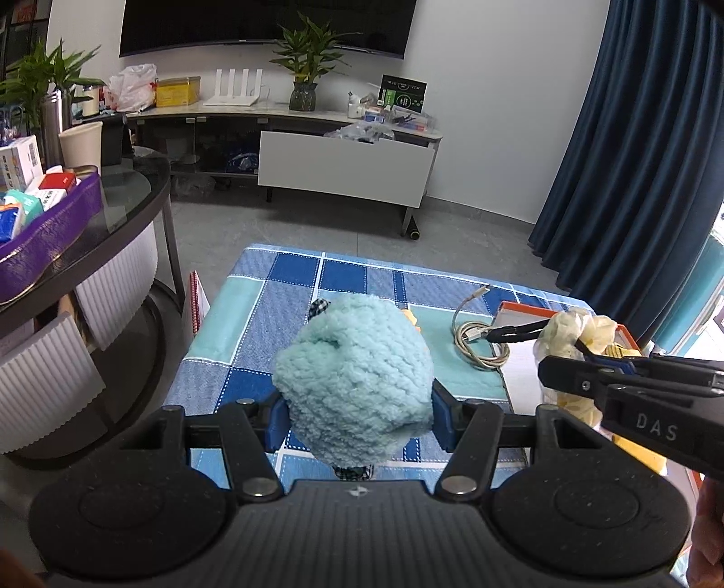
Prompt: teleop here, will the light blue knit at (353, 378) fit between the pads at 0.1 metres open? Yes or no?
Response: Yes.

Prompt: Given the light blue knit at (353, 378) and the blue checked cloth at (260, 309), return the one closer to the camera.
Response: The light blue knit.

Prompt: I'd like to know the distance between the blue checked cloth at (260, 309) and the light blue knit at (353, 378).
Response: 24.0 centimetres.

